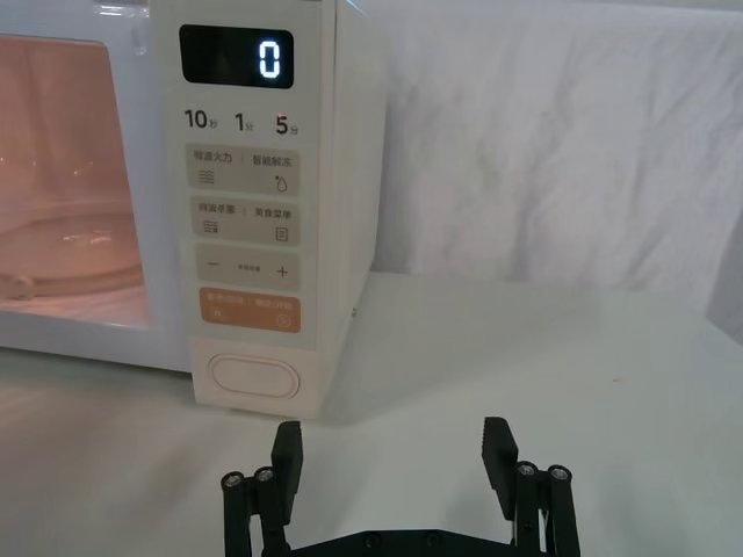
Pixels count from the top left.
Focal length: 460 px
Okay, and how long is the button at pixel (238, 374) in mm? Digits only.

55

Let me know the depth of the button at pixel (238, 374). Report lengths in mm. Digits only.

279

